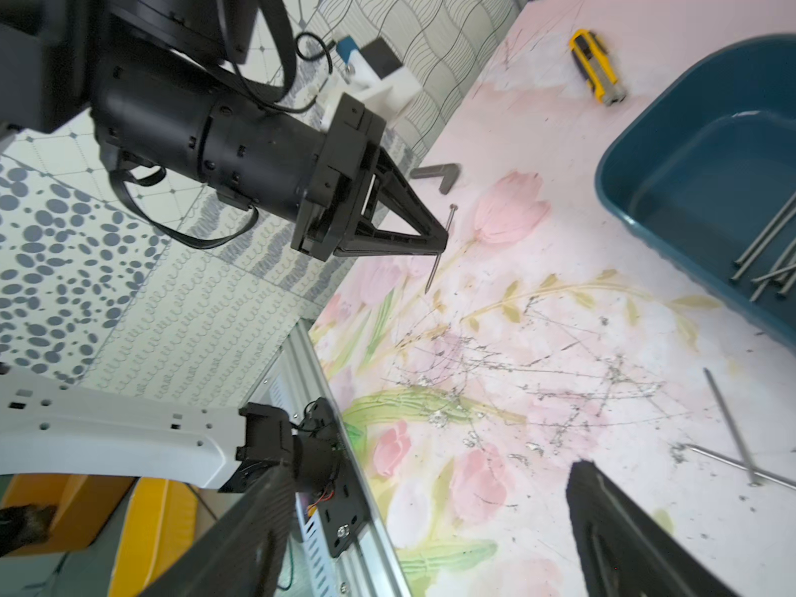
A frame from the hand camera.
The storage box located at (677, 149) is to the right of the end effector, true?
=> Yes
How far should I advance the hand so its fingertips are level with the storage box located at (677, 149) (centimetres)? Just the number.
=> 28.2
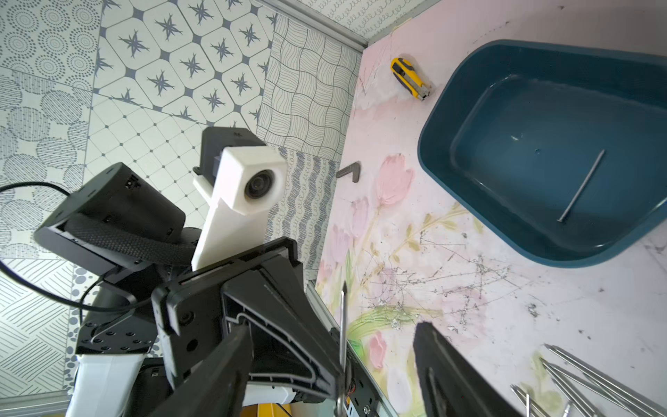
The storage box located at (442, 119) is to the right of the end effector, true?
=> Yes
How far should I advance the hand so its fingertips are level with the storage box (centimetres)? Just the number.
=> 30.2
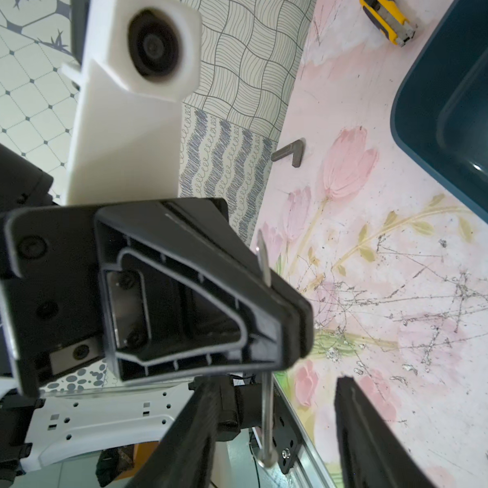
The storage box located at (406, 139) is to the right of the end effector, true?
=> Yes
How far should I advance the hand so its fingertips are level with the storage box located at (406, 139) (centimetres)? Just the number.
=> 22.0
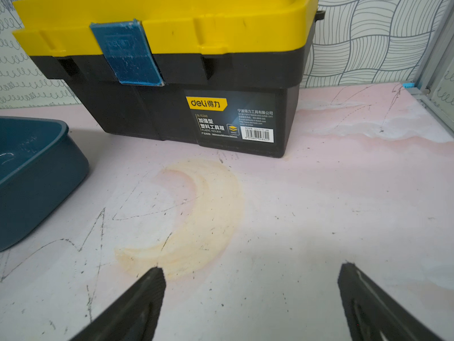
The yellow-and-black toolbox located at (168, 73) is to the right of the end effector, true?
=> No
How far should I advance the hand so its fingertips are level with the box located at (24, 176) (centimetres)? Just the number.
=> 11.1
